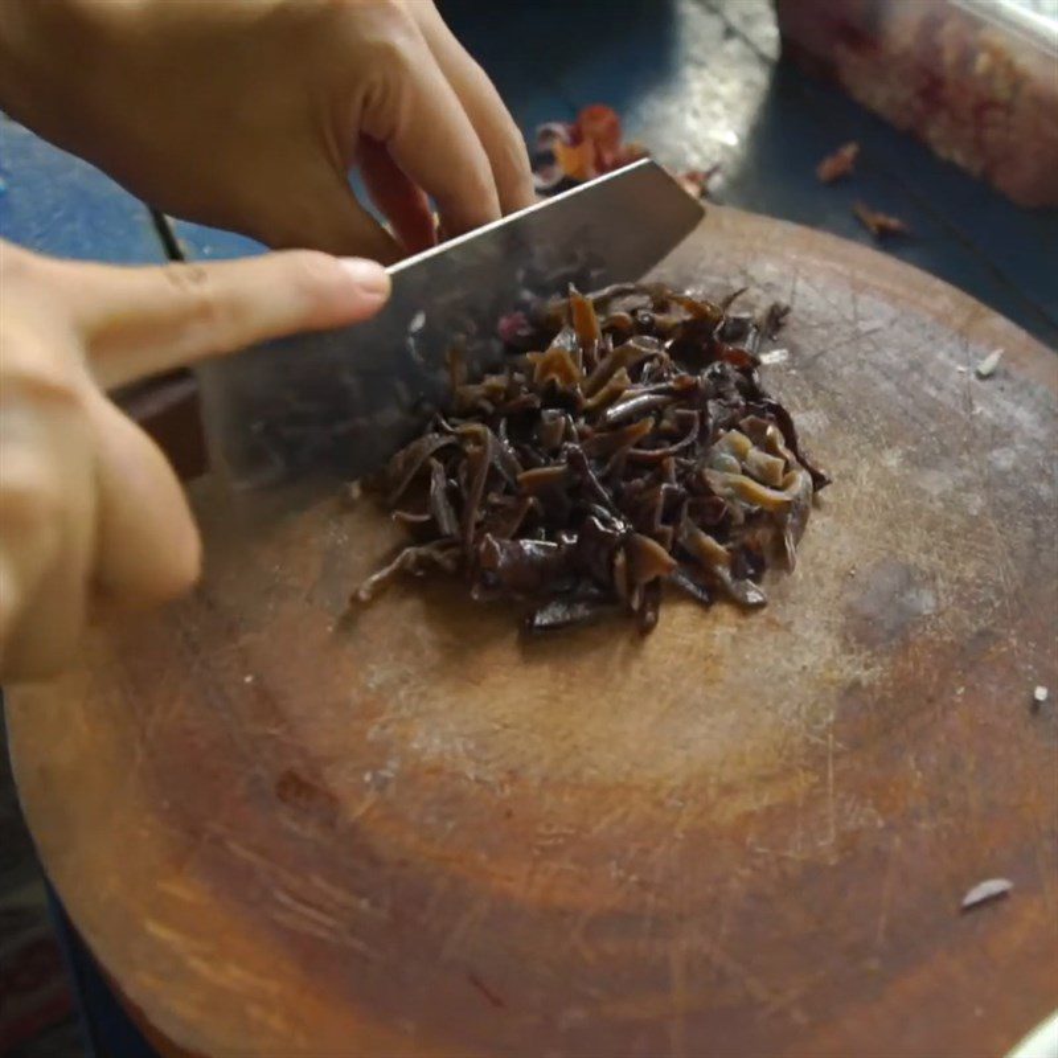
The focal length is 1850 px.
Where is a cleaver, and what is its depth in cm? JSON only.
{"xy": [426, 325], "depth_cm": 54.4}
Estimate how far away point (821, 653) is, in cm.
51.0
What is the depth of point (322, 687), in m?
0.50
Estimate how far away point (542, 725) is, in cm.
49.5
